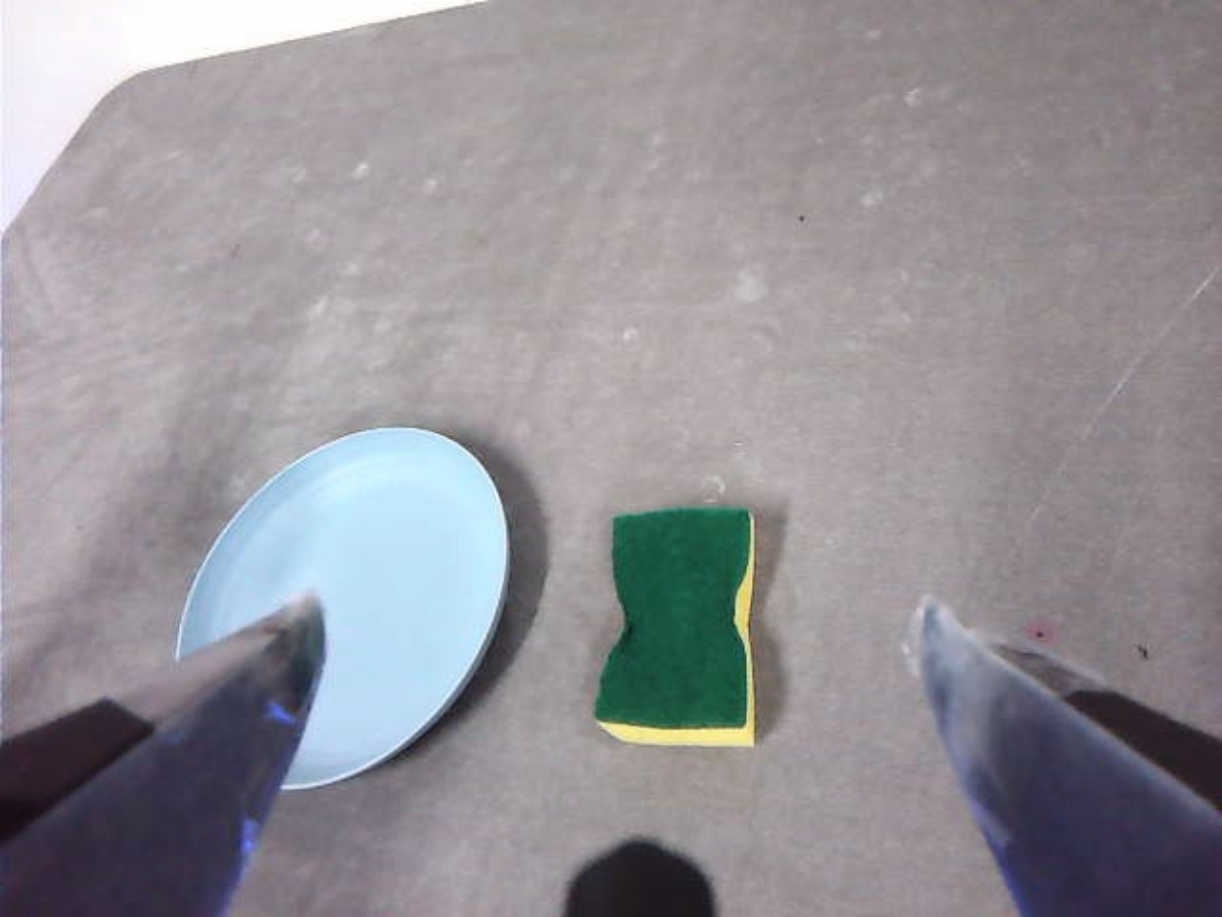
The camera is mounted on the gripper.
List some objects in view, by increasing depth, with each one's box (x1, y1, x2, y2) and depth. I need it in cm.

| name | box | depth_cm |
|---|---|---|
| green and yellow sponge | [596, 508, 754, 747] | 36.2 |
| light blue plate | [176, 428, 508, 789] | 48.5 |

